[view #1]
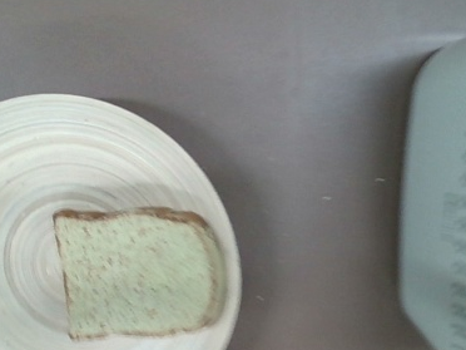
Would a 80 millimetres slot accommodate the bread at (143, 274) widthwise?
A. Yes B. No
B.

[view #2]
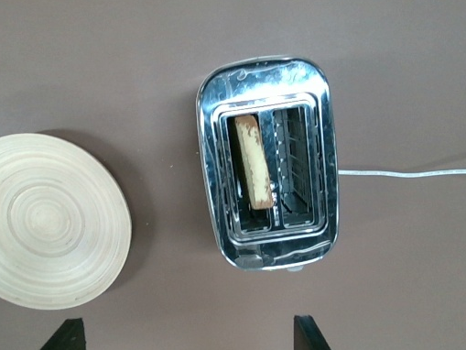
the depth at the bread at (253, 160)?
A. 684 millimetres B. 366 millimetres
B.

